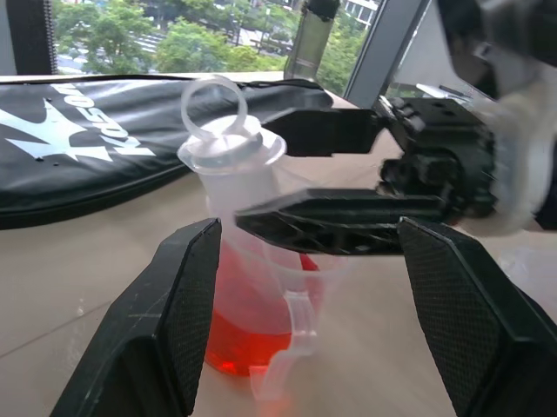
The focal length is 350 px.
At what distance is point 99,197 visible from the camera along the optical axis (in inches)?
10.60

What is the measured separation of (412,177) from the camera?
0.144 metres

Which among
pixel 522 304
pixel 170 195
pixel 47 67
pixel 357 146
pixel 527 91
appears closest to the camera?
pixel 522 304

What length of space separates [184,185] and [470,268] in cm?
30.2

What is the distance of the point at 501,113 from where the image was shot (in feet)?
0.443

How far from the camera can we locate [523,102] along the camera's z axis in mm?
129

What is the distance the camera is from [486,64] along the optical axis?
5.31 inches

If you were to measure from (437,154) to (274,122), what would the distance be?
8.0 centimetres

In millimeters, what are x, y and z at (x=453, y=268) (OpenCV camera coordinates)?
(37, 12, 72)

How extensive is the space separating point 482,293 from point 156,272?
63mm

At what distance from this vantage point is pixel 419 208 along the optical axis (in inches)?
5.44

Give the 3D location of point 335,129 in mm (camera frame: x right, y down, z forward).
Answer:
(29, -43, 182)

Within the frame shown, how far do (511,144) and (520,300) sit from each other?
95mm

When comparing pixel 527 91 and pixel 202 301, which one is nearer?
pixel 202 301

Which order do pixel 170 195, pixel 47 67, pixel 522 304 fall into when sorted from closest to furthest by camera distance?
pixel 522 304
pixel 170 195
pixel 47 67

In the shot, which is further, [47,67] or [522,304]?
[47,67]

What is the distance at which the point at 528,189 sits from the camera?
5.26 inches

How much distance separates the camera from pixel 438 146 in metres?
0.137

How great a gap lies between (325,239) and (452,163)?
6.1 centimetres

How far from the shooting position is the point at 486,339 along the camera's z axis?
0.202 ft

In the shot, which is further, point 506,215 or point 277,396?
point 277,396

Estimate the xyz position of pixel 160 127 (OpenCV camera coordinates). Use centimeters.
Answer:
(-12.8, -8.7, 35.9)

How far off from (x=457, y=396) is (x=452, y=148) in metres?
0.097
